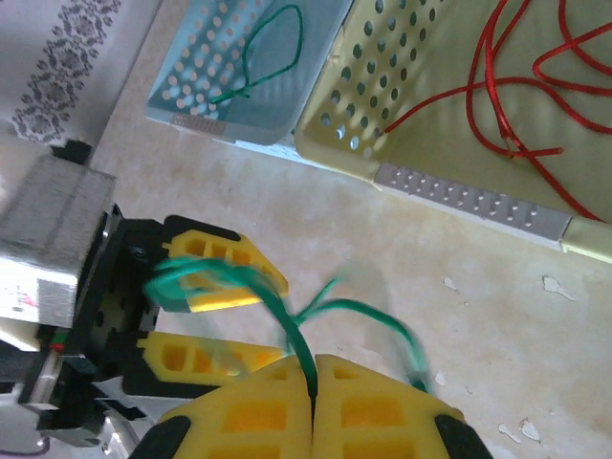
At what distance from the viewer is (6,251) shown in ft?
0.332

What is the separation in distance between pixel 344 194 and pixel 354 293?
0.076 metres

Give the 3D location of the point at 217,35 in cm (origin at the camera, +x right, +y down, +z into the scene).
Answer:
(-8.8, -19.6, 37.1)

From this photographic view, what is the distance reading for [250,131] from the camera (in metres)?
0.236

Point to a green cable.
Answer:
(352,305)

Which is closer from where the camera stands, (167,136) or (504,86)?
(504,86)

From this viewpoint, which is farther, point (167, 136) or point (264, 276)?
point (167, 136)

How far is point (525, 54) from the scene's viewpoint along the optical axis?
0.745 ft

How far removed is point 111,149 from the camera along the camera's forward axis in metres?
0.580

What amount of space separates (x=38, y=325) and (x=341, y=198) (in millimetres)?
202

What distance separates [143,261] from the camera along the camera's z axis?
180 millimetres

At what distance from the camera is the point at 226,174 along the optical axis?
38.4 centimetres

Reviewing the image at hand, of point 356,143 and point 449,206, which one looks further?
point 356,143

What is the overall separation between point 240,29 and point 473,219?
0.339 meters

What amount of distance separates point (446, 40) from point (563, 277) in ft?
0.580

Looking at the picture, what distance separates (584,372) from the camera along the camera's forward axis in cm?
17.5

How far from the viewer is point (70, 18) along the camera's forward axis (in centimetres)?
59.8

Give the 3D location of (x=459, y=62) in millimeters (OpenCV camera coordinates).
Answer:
(104, -116, 252)
